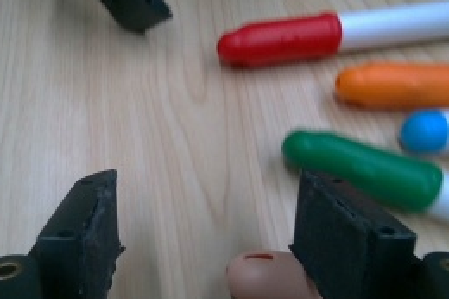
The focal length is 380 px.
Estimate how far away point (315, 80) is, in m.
0.151
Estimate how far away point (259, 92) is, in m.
0.147
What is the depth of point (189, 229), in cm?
12.0
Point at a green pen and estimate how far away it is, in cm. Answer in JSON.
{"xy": [365, 170], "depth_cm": 11.6}
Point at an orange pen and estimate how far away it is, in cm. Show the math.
Position in the image: (404, 85)
Edge pixels: (438, 64), (438, 106)
Span in the image = 106 − 64 = 42 px
True span ≈ 1.5 cm
Depth = focal length × true span / span in the image = 380 × 1.5 / 42 = 13.6 cm
